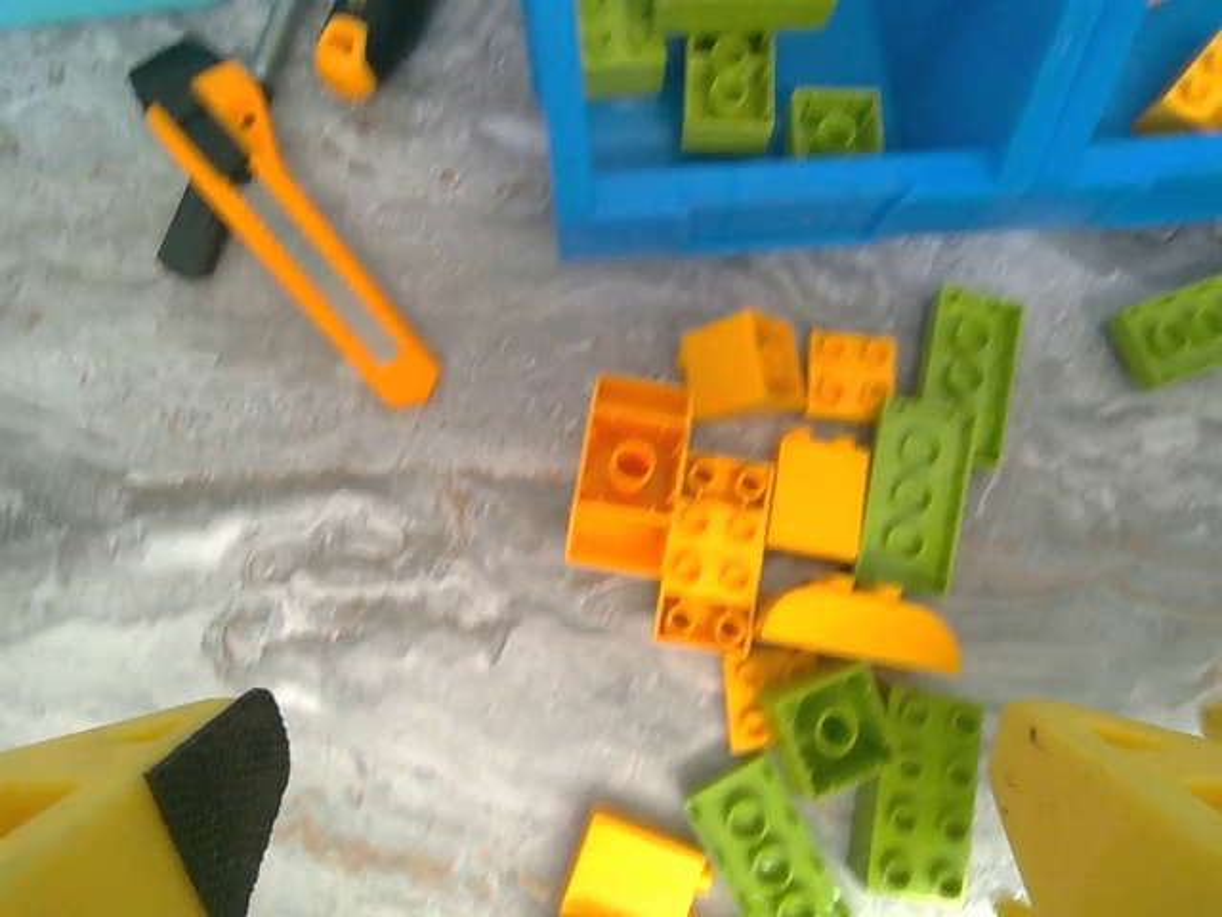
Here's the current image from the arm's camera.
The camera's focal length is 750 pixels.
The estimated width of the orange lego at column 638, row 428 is 3.1 centimetres.
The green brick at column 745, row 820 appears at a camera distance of 24.4 centimetres.
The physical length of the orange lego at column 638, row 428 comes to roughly 6.3 centimetres.
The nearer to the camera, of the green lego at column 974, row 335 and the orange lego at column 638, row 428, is the orange lego.
